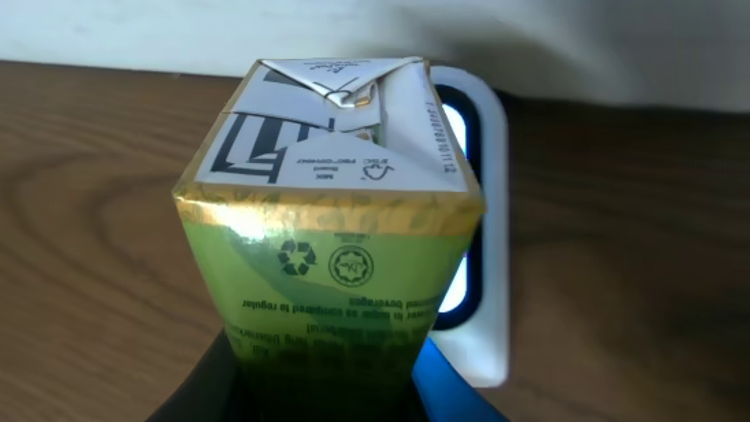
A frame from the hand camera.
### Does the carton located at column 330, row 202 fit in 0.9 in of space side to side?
No.

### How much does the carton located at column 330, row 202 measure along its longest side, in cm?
Roughly 6.2 cm at its longest.

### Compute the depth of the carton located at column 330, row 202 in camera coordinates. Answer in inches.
The camera is 2.0 in from the carton located at column 330, row 202.

